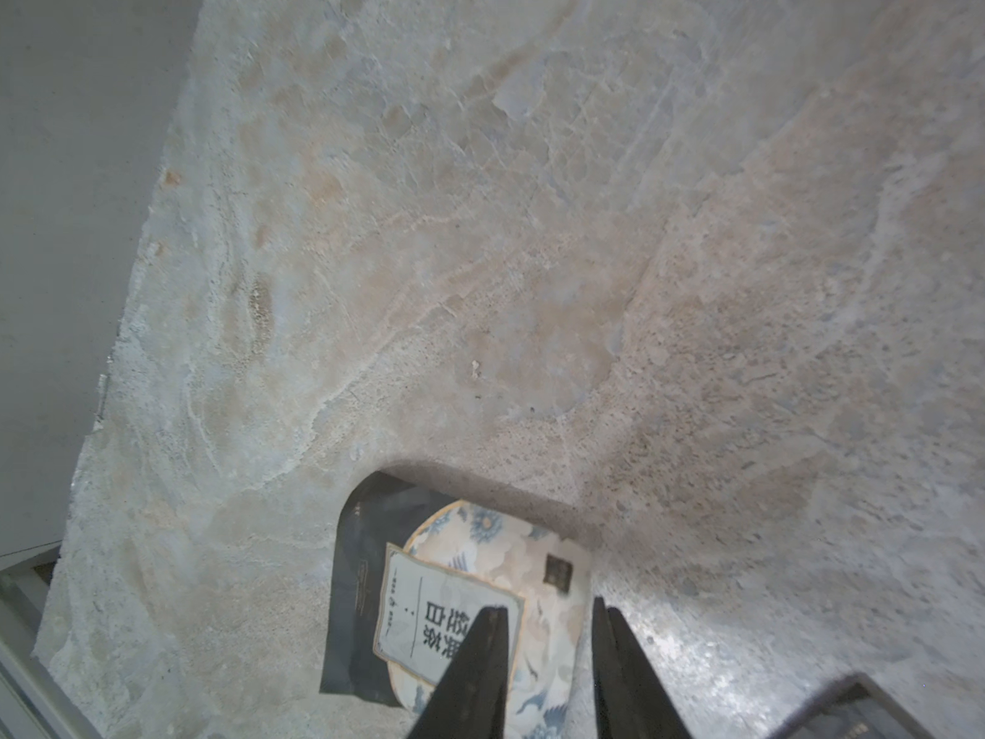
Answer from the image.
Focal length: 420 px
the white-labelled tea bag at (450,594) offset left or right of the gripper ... 0.030 m to the left
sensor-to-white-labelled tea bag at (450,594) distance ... 0.123 m
